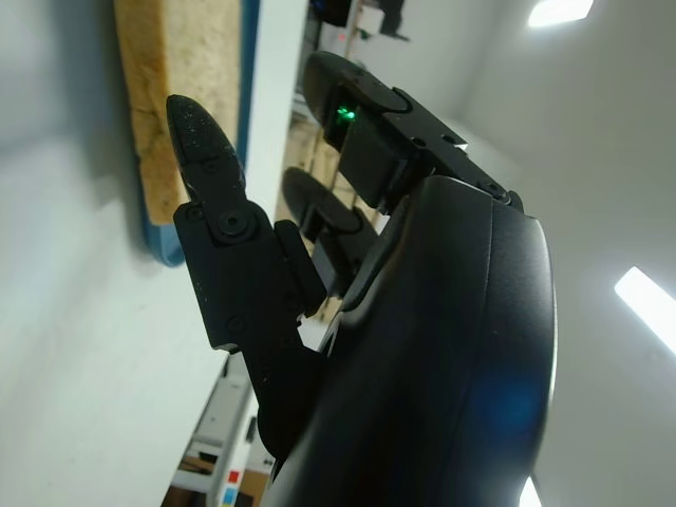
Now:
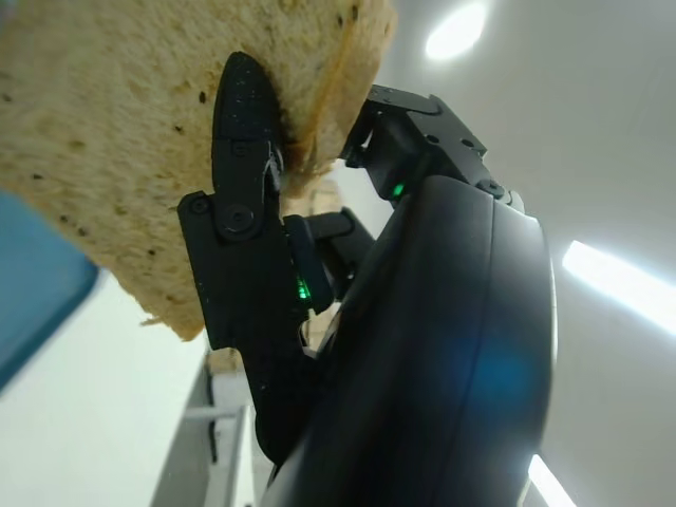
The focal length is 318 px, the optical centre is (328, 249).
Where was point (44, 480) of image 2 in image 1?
[162, 345]
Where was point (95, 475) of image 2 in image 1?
[185, 354]
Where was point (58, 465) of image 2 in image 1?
[170, 336]
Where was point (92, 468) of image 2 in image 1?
[185, 347]
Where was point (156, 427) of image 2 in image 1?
hidden
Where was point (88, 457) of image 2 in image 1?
[185, 338]
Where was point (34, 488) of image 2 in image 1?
[155, 349]
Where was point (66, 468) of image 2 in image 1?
[173, 341]
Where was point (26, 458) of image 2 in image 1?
[158, 324]
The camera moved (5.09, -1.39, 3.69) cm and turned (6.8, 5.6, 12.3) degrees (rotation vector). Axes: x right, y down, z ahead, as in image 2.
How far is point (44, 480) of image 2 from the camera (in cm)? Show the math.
In image 1: (162, 345)
Lens distortion: too large to triangulate
Depth ≈ 21.1 cm
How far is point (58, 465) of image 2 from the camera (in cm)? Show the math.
In image 1: (170, 336)
Lens distortion: too large to triangulate
Depth ≈ 22.6 cm
